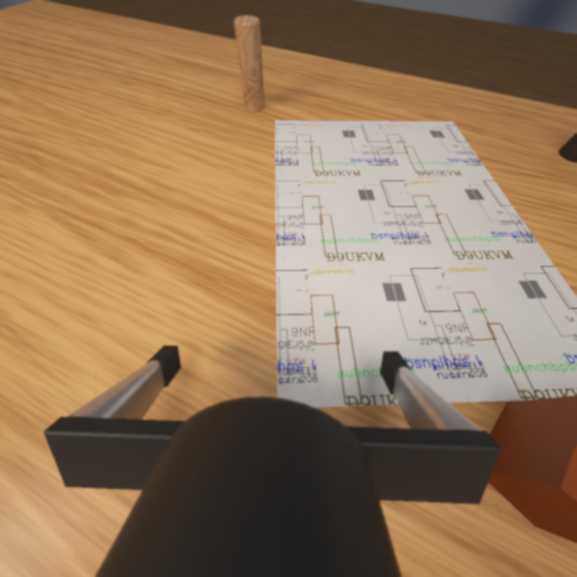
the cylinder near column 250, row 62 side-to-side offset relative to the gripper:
left 0.04 meters
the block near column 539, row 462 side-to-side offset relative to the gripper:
right 0.10 meters
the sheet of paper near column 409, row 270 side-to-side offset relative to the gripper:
right 0.09 meters
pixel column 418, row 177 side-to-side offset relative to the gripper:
right 0.12 meters
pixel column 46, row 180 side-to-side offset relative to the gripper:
left 0.22 meters
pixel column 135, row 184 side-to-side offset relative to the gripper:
left 0.14 meters
